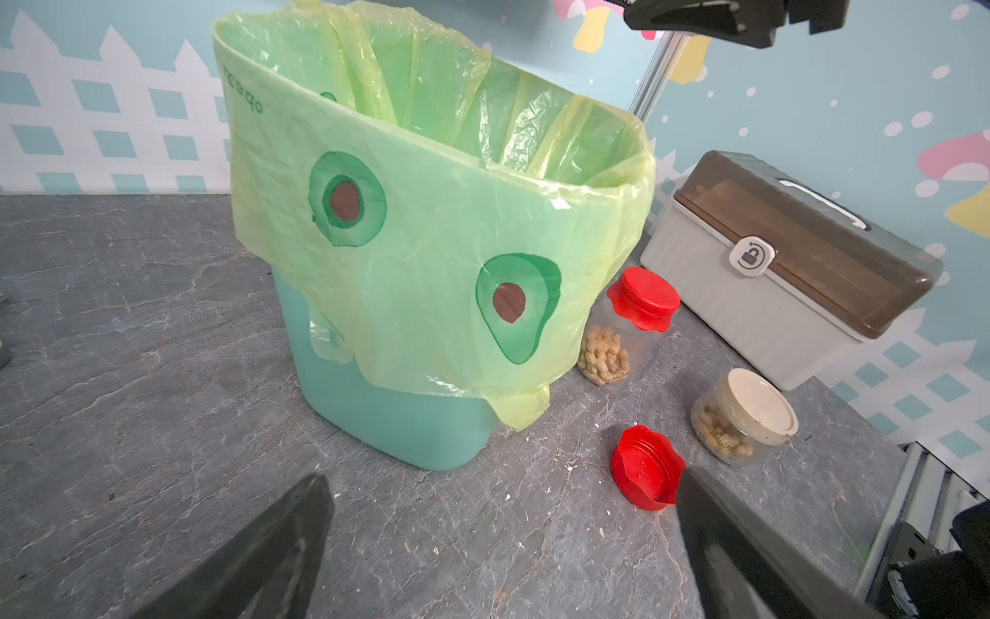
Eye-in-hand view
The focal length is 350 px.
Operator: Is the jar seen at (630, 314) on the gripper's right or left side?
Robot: right
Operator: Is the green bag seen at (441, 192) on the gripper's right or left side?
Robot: left
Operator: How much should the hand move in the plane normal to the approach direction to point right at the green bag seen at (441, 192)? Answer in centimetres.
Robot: left: 2 cm; up: 6 cm
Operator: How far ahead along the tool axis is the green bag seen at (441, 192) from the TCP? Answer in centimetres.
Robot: 7 cm
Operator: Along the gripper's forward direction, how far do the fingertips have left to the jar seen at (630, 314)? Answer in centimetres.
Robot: 25 cm
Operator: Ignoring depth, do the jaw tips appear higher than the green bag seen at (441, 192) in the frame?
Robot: no
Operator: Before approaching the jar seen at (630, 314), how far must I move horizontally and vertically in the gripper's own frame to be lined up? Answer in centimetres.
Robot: right: 13 cm; down: 9 cm
